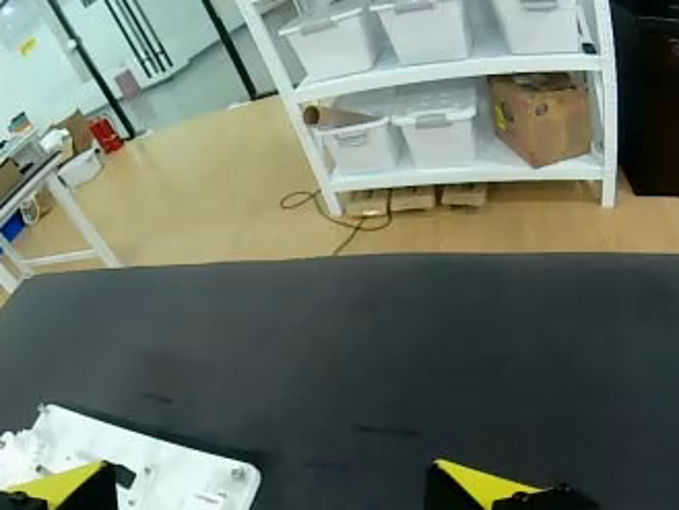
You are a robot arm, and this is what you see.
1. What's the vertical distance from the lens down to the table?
It's 268 mm up.
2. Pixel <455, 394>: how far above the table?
It's 0 mm up.
